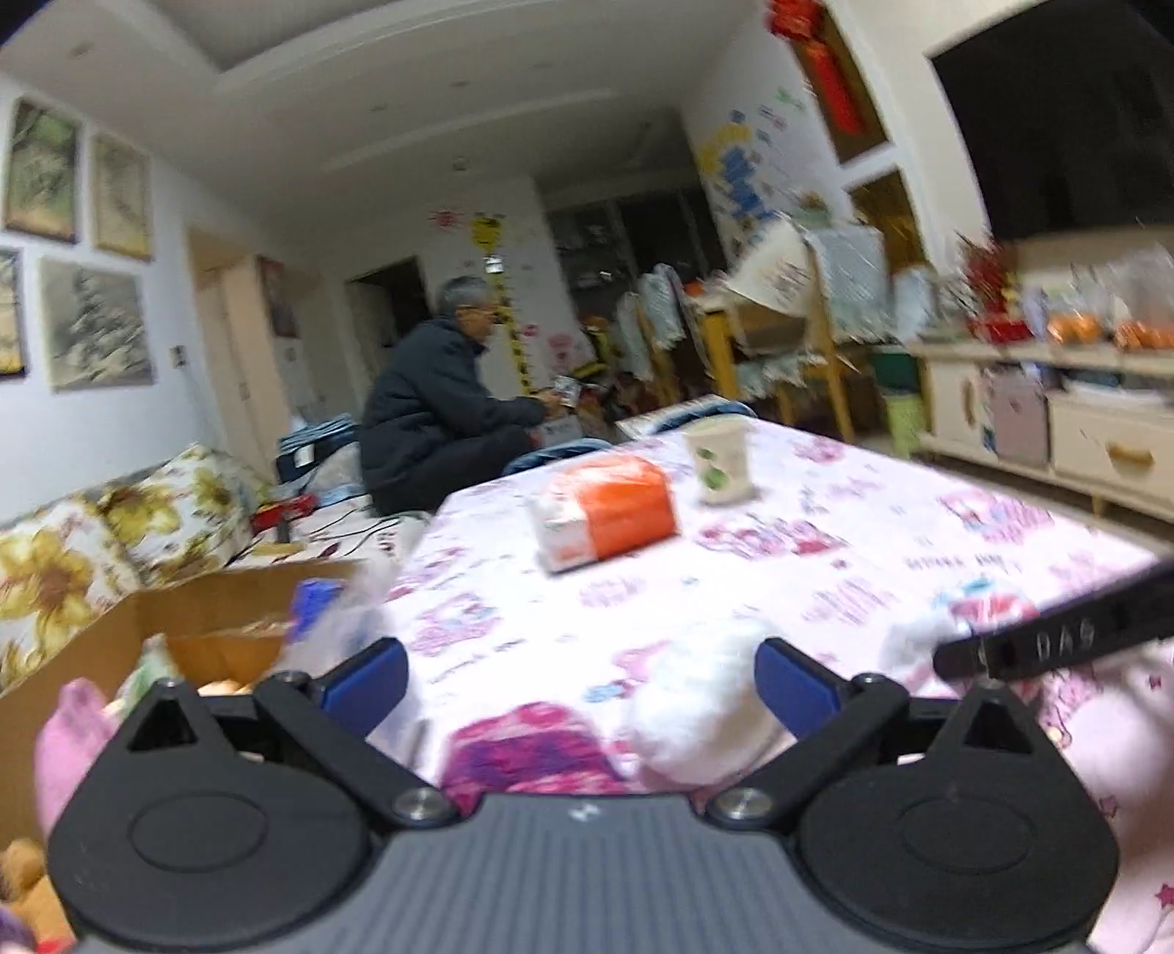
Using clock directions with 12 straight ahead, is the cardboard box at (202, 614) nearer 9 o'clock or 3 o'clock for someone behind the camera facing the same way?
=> 9 o'clock
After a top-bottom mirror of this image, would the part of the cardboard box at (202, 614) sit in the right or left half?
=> Left
